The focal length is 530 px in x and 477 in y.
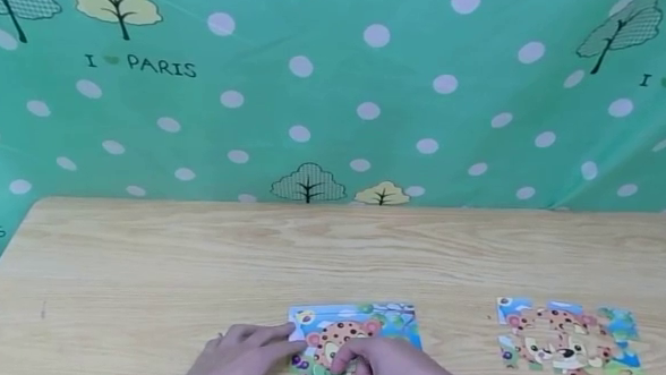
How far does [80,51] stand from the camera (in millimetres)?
544

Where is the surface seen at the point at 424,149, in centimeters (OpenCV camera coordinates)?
(11.3, -5.2, 65.9)

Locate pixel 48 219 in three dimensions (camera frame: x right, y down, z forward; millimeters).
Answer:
(-392, 49, 716)

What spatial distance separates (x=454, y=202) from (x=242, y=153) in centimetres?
30.8

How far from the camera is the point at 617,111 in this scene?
64.7 centimetres

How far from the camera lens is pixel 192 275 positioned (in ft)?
2.153

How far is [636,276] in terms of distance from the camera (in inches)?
26.61

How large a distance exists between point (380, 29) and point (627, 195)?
460 millimetres

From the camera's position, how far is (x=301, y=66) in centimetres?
56.9

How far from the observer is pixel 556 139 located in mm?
686

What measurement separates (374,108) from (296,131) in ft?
0.329

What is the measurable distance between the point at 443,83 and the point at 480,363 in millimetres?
340

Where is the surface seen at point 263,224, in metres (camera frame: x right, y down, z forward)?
(-0.096, 0.057, 0.727)

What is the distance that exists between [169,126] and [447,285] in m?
0.405

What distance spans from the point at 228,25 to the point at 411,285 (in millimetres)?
394

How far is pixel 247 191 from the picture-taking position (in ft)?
2.400

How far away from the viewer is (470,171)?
700 mm

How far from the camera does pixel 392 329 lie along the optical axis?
607 millimetres
